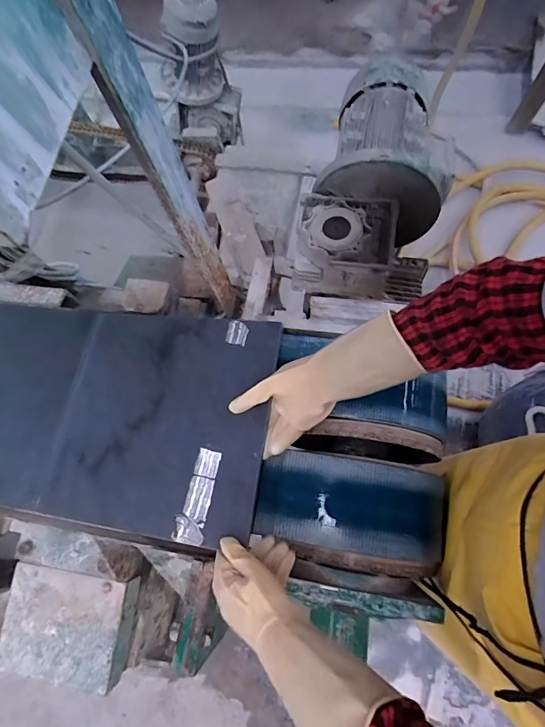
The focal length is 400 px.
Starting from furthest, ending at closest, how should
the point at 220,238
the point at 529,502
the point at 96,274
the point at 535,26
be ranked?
1. the point at 535,26
2. the point at 96,274
3. the point at 220,238
4. the point at 529,502

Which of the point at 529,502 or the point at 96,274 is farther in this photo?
the point at 96,274

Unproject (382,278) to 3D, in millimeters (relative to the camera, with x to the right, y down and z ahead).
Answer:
(153, -119, 558)

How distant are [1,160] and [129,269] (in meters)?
0.992

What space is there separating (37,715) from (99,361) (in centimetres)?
124.2

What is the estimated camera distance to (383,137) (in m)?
0.578

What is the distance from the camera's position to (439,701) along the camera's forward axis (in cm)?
103.8

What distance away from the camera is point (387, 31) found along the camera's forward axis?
2219 millimetres

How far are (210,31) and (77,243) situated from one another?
0.937m

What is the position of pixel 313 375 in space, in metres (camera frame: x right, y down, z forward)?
(0.049, 0.014, 0.482)

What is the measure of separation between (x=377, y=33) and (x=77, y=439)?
2.696 meters

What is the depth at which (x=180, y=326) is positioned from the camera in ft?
1.947

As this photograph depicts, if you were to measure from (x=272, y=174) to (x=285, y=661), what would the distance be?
1059mm

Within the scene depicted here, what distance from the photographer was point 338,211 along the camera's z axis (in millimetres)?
581

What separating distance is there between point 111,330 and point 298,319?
293 millimetres

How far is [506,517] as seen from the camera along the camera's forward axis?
392 millimetres

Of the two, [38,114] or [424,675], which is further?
[424,675]

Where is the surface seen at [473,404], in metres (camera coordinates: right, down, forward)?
(0.624, 0.128, 1.245)

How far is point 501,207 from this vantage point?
1.547m

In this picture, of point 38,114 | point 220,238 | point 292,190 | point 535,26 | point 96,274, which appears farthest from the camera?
point 535,26

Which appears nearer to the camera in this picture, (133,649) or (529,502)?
(529,502)

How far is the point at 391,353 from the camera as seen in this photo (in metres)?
0.435

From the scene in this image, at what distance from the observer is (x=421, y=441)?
56.9 cm
